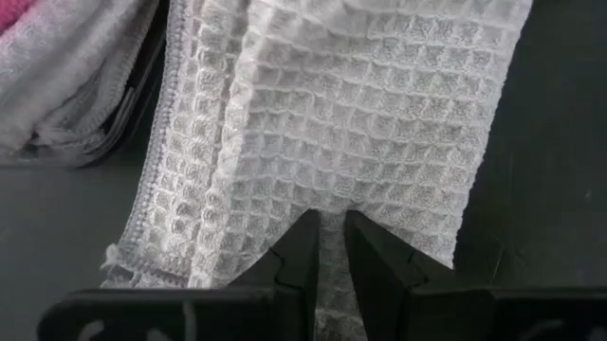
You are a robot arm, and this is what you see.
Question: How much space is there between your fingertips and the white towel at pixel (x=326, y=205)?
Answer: Approx. 0.010 m

